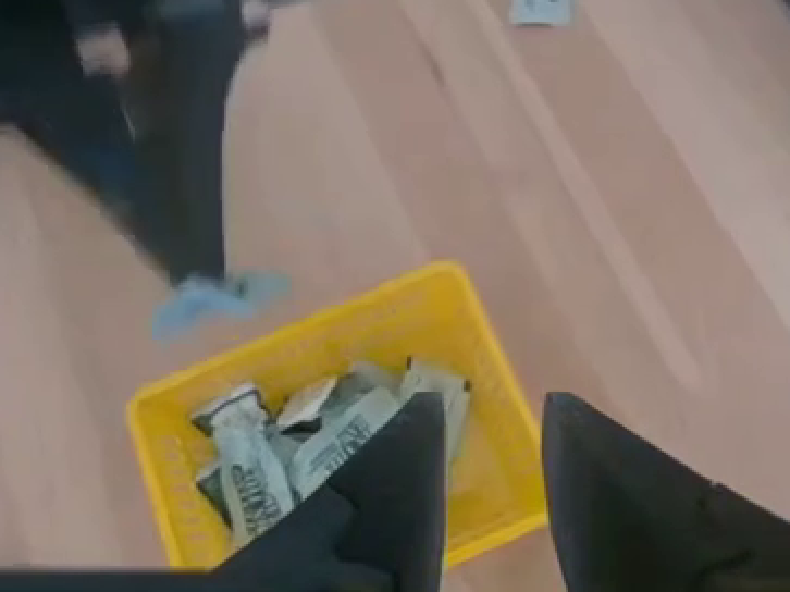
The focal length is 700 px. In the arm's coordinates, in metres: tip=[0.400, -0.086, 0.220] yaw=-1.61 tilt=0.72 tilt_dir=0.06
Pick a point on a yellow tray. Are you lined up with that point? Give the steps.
Yellow tray: pixel (421, 316)
Spot straight below the gripper: (477, 522)
Gap right in the image ≈ -0.024 m
Gap up in the image ≈ 0.090 m
Image right, in the arm's axes = (cos(yaw), sin(yaw)) = (cos(-1.61), sin(-1.61)) = (-0.039, -0.999)
Image up, in the arm's axes = (-sin(yaw), cos(yaw)) = (0.999, -0.039)
Move = gap right × image right + gap up × image up = -0.024 × (-0.039, -0.999) + 0.090 × (0.999, -0.039) = (0.091, 0.020) m
Goal = tip + move = (0.400, -0.086) + (0.091, 0.020) = (0.491, -0.066) m
Distance to move = √(0.091² + 0.020²) = 0.093 m
Lined up (within 0.02 m)? 0.093 ≥ 0.02, so no
